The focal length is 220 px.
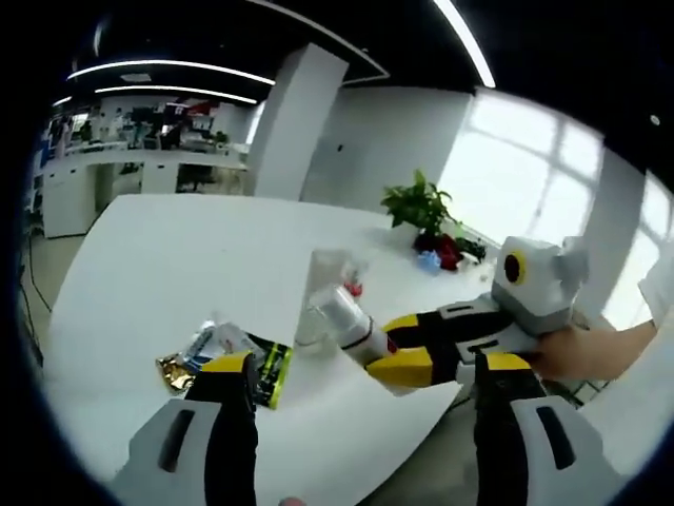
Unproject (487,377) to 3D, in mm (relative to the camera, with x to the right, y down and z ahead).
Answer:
(54, 50, 73)

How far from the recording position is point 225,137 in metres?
3.939

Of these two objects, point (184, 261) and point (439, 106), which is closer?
point (184, 261)

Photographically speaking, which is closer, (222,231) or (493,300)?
(493,300)

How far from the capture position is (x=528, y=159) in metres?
1.615

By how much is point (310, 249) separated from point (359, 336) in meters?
0.590

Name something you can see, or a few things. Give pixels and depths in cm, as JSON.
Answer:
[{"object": "potted plant", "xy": [421, 206], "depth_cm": 104.3}, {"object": "green-and-black packet", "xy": [274, 371], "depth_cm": 27.9}]

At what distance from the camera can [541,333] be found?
4.75 inches

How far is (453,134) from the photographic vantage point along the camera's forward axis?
2.099 meters

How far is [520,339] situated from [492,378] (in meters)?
0.094

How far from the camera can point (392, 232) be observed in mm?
1336

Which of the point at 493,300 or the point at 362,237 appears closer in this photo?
the point at 493,300

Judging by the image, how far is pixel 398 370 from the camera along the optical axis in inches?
5.70

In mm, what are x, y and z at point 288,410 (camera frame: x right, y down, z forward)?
(-92, 197, 233)

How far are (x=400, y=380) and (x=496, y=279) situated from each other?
0.409 ft

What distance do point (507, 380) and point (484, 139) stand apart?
262.3 cm

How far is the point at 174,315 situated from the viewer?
0.274 metres

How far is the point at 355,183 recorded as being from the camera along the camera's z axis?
2.999 metres
